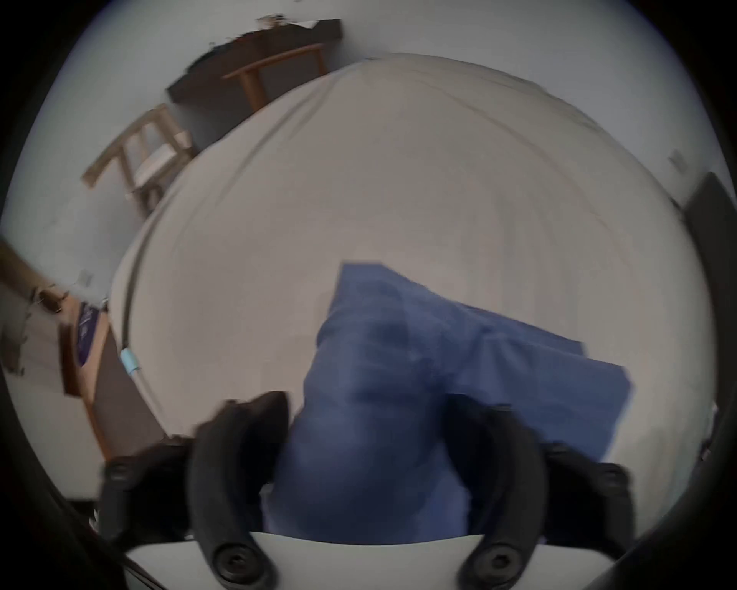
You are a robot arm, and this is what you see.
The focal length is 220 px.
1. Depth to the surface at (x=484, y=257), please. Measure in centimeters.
From the lens, the surface at (x=484, y=257) is about 16.7 centimeters away.
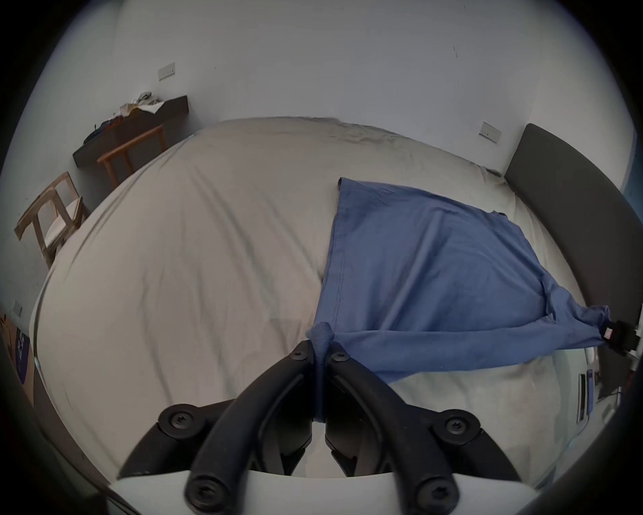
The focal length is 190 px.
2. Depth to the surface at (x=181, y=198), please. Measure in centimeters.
From the lens, the surface at (x=181, y=198) is about 36.4 centimeters away.
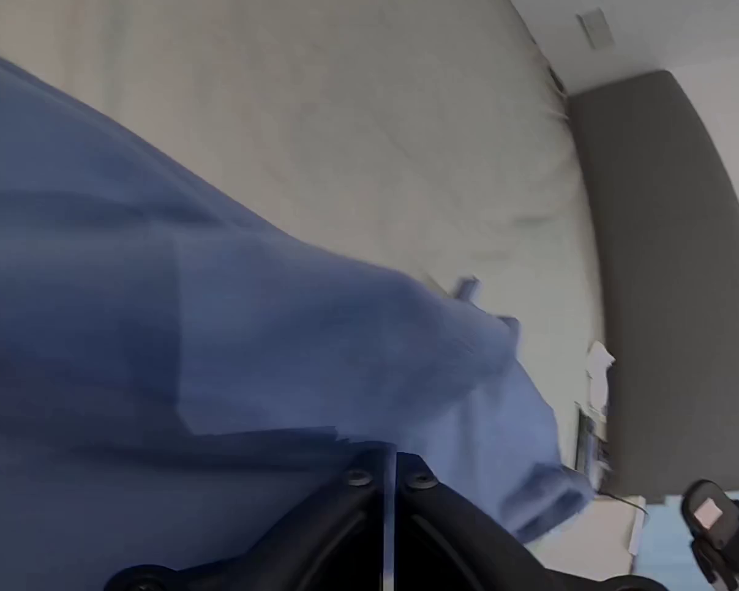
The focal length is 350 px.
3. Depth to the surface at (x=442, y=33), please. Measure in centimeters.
From the lens, the surface at (x=442, y=33) is about 30.5 centimeters away.
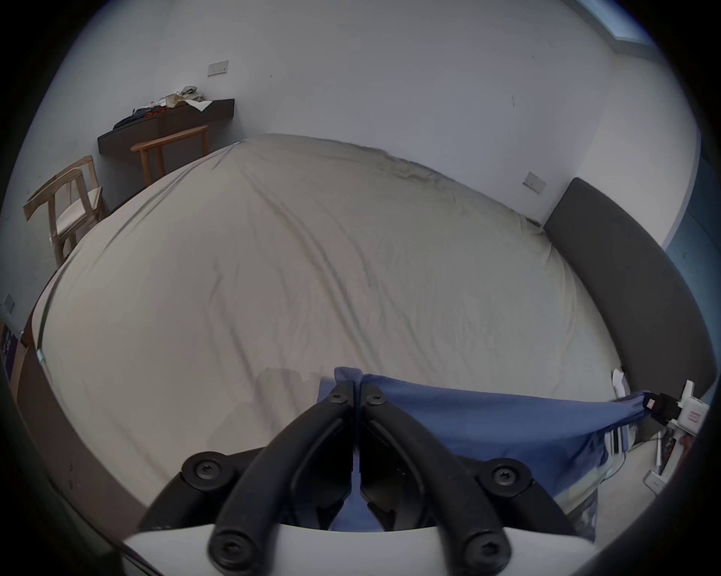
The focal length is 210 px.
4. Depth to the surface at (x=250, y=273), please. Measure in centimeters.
From the lens, the surface at (x=250, y=273) is about 31.1 centimeters away.
